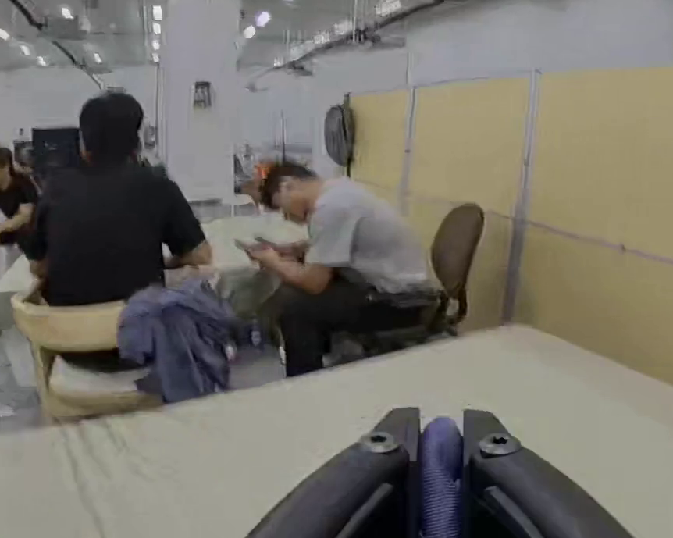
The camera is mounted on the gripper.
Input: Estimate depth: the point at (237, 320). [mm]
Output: It's 2030 mm away.
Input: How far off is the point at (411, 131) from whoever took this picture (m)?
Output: The camera is 2.482 m from the point at (411, 131).
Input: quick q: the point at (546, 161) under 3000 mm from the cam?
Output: Yes.
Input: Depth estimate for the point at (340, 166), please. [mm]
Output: Roughly 3307 mm.
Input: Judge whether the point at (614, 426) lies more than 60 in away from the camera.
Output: No.
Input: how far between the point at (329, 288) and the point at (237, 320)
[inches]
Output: Best guess: 25.8 in.
